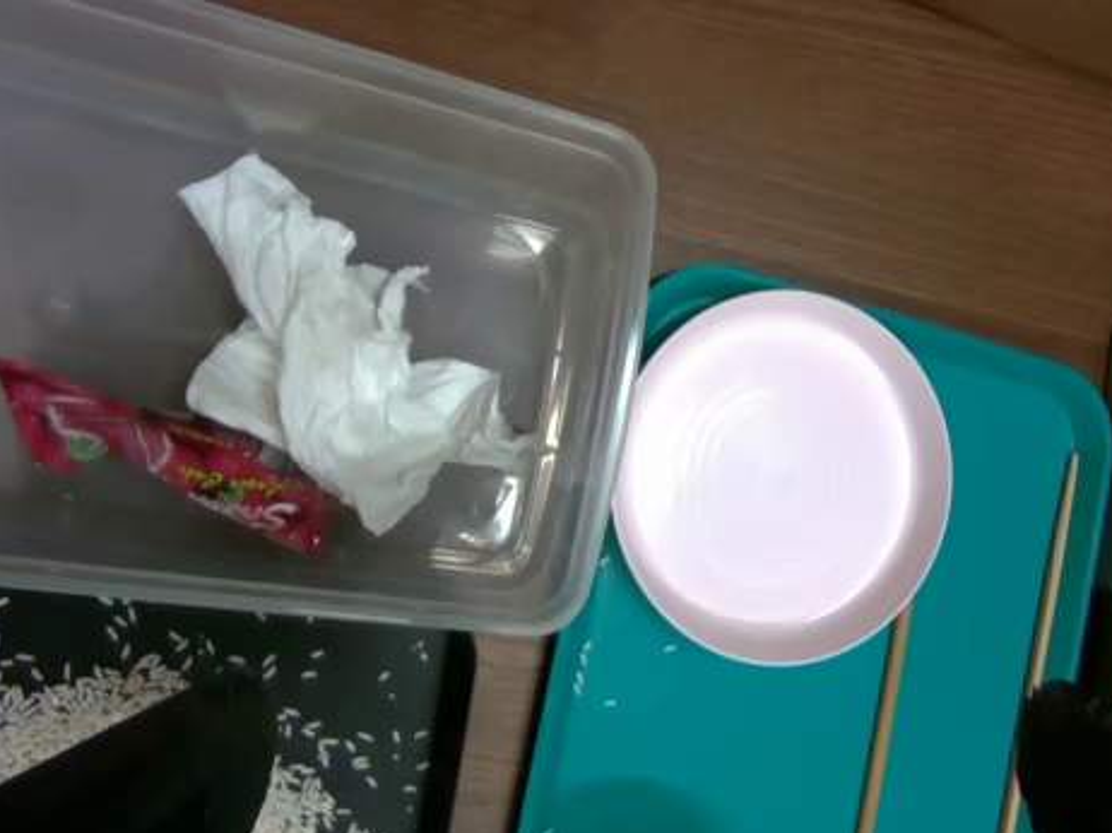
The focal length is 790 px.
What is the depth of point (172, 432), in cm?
29.8
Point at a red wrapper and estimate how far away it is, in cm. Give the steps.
Location: (78, 424)
Edge pixels: (9, 405), (327, 509)
Size in the image = sqrt((327 - 9)^2 + (509 - 405)^2) = 335 px
Real size: about 12.9 cm
Depth = focal length * real size / size in the image = 790 * 12.9 / 335 = 30.4 cm
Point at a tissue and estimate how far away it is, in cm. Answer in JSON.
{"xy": [306, 381], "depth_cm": 30.0}
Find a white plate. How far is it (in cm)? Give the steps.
Location: (783, 489)
Edge pixels: (749, 661), (823, 296)
Size in the image = sqrt((823 - 749)^2 + (661 - 296)^2) = 372 px
Real size: about 18.7 cm
Depth = focal length * real size / size in the image = 790 * 18.7 / 372 = 39.7 cm
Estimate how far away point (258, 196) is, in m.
0.316
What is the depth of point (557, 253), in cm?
38.0
